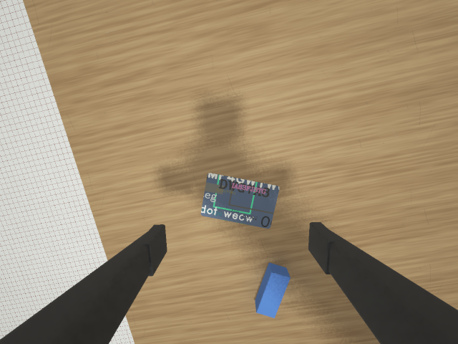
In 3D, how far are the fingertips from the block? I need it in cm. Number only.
14.8

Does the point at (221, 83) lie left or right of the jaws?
left

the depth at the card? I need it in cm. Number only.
22.6

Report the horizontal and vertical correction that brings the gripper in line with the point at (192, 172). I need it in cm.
5.0 left / 2.3 up

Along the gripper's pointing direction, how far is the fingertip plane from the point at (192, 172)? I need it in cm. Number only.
11.0

